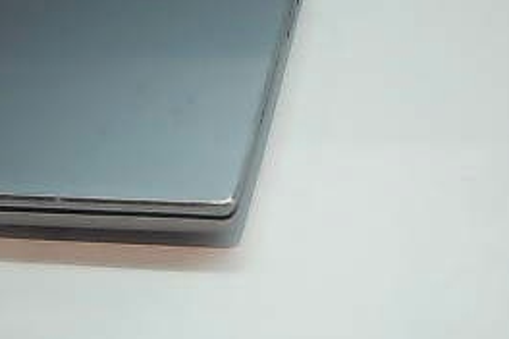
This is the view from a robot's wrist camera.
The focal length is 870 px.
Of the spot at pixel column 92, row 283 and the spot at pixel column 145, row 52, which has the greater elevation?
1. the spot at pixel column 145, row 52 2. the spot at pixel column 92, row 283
1. the spot at pixel column 145, row 52
